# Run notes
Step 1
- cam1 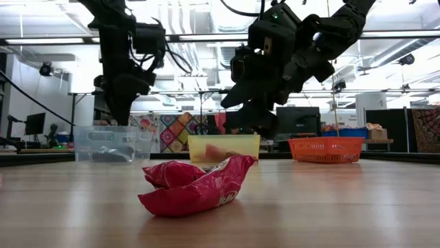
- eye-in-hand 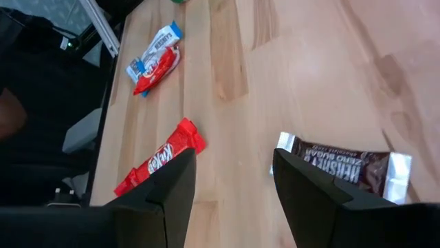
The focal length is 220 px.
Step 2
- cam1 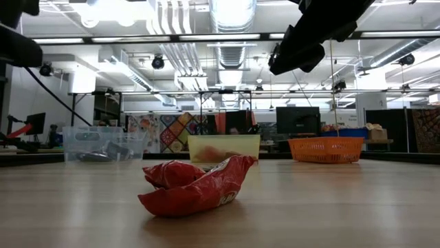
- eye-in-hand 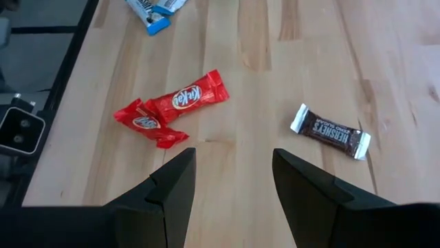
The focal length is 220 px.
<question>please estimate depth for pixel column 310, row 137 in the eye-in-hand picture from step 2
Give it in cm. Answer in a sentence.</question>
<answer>It's roughly 23.6 cm from the lens.</answer>
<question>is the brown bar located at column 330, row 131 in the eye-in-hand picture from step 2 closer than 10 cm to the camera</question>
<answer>no</answer>
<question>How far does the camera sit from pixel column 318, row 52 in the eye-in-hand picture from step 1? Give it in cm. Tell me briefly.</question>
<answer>About 18.4 cm.</answer>
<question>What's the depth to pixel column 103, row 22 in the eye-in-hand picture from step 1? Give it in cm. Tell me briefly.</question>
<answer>Roughly 44.8 cm.</answer>
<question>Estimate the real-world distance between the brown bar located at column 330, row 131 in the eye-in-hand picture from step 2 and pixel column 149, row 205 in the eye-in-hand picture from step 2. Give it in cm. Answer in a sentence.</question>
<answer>I get 21.6 cm.</answer>
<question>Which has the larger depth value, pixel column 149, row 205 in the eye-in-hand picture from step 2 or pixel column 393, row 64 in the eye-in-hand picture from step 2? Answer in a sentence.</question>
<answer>Pixel column 393, row 64 in the eye-in-hand picture from step 2 is deeper.</answer>
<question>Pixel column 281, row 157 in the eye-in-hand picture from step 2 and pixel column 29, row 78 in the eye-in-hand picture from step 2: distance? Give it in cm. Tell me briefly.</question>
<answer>Close to 169.3 cm.</answer>
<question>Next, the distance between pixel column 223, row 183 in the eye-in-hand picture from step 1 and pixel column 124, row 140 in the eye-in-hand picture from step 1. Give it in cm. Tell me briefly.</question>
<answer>Close to 18.9 cm.</answer>
